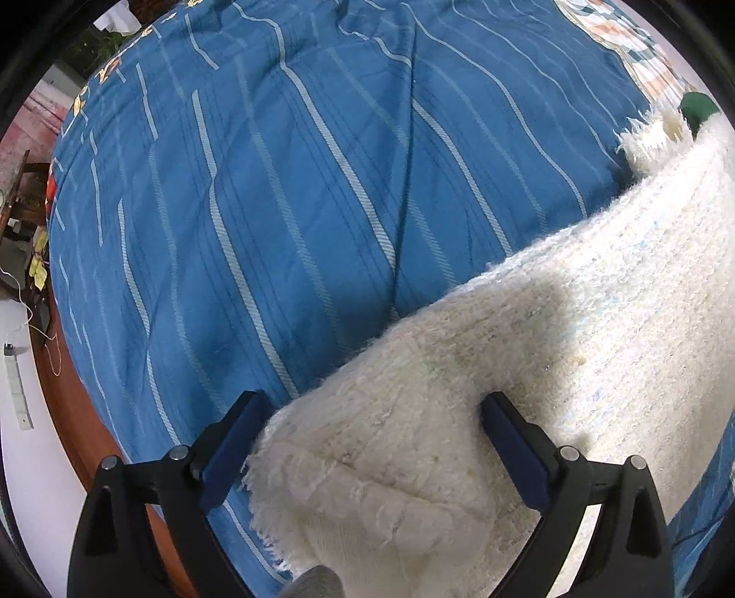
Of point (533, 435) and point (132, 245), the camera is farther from point (132, 245).
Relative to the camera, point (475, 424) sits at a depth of 9.1 centimetres.
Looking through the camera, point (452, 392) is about 9.2 centimetres away.
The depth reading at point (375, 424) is 8.8 centimetres.
